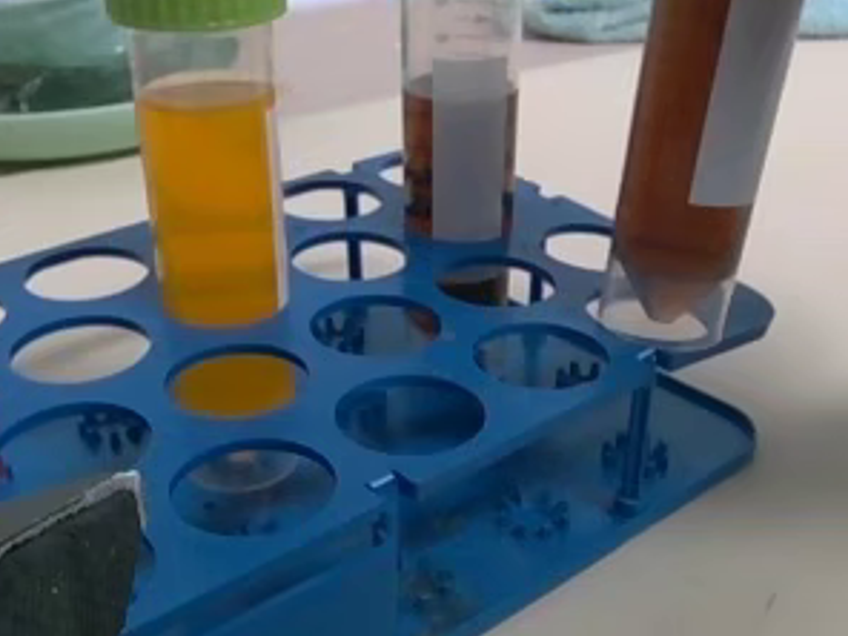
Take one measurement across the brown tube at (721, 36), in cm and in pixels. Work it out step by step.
Physical size ≈ 2.6 cm
Endpoints: (649, 26), (791, 47)
Size in pixels = sqrt((791 - 649)^2 + (47 - 26)^2) = 144 px
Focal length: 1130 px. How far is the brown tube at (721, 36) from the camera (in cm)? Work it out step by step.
Depth = focal length * physical size / size in pixels = 1130 * 2.6 / 144 = 20.4 cm
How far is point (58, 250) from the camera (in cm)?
27.4
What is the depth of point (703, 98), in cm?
21.1
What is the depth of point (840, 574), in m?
0.236
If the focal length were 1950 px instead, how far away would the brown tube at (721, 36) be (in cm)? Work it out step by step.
Depth = focal length * physical size / size in pixels = 1950 * 2.6 / 144 = 35.2 cm
